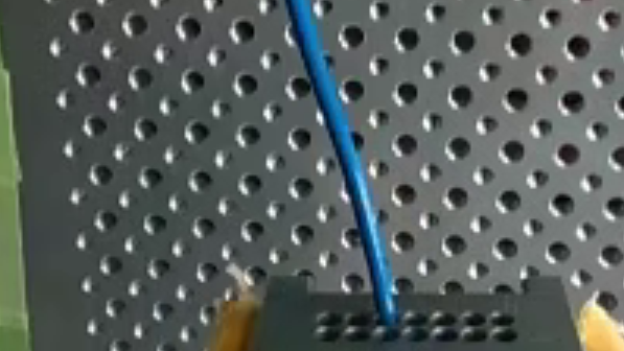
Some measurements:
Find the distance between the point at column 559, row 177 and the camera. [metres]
0.343 m
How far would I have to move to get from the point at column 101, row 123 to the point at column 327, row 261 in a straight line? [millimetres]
103 mm
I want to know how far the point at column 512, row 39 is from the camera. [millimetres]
331 mm
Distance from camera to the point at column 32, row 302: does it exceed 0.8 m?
no
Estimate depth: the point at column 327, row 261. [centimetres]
37.9 cm
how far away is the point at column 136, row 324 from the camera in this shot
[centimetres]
40.5 cm
